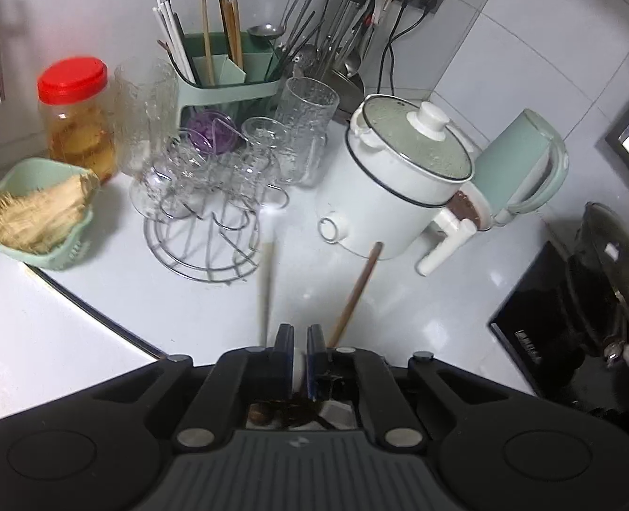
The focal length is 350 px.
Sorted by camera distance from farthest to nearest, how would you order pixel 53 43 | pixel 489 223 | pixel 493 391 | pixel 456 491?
pixel 489 223 → pixel 53 43 → pixel 493 391 → pixel 456 491

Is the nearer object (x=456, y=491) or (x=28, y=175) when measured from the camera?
(x=456, y=491)

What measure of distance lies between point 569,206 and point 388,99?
686 mm

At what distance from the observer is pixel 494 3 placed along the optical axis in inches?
27.02

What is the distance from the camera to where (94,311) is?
32.7cm

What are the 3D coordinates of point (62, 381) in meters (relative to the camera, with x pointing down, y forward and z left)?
(0.129, 0.272, 0.252)

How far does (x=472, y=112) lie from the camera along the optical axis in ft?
2.938

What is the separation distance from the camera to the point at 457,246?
0.450 metres

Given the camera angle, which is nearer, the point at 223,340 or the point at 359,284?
the point at 223,340

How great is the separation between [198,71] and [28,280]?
1.120 ft

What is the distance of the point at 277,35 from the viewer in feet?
1.491

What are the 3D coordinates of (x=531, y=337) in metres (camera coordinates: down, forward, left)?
(0.146, 0.531, -0.386)

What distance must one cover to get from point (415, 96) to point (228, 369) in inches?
39.83

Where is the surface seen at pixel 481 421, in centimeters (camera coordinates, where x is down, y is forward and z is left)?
(3.5, 6.3, -3.5)

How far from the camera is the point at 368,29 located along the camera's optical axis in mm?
466

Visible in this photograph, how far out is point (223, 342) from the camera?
36.7cm

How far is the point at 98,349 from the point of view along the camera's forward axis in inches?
12.09

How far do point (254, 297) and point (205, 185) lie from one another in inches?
5.71

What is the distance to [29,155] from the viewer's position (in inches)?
15.15

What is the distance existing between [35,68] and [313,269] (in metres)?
0.470

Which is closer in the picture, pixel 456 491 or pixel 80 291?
pixel 456 491

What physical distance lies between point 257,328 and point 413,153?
26.4cm

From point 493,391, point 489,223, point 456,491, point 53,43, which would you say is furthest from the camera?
point 489,223
